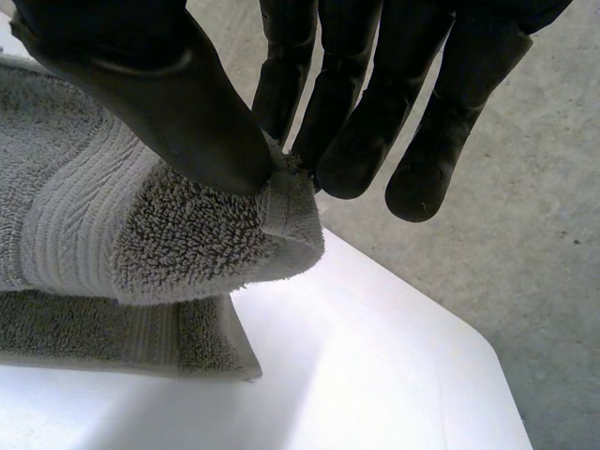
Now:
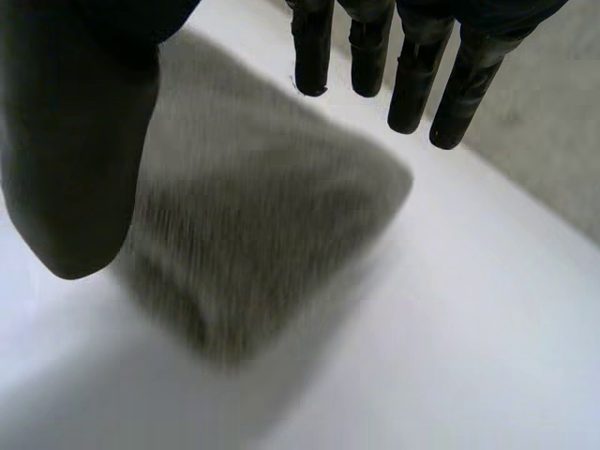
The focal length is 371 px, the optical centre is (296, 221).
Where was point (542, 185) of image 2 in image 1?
[333, 218]
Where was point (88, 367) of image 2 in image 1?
out of view
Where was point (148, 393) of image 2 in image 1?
out of view
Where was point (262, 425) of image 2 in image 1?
out of view
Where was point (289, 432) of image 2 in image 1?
out of view
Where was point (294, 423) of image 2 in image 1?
out of view
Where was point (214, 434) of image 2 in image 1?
out of view
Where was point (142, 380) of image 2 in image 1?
out of view
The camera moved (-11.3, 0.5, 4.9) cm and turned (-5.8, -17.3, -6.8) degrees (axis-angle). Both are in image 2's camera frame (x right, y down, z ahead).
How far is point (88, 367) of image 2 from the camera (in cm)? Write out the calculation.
In image 1: out of view, so can't triangulate
Depth by eye ≈ 22.4 cm
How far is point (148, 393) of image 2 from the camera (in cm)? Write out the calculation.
In image 1: out of view, so can't triangulate
Depth by eye ≈ 22.5 cm
